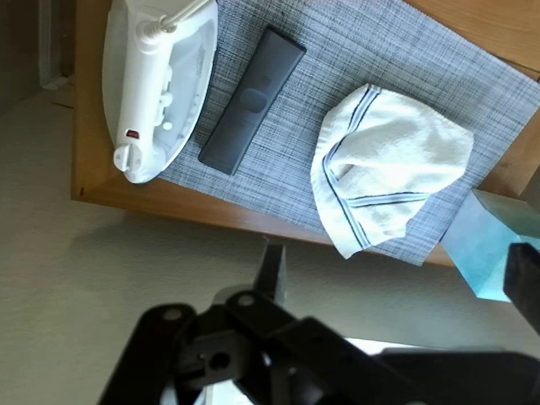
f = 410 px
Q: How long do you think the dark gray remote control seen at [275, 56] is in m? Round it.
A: 0.19 m
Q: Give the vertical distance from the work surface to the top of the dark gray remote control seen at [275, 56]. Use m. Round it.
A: 0.03 m
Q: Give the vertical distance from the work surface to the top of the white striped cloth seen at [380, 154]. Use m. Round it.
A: 0.04 m
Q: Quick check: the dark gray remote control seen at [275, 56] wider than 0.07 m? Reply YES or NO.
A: NO
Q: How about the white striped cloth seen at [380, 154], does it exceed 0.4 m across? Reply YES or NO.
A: NO
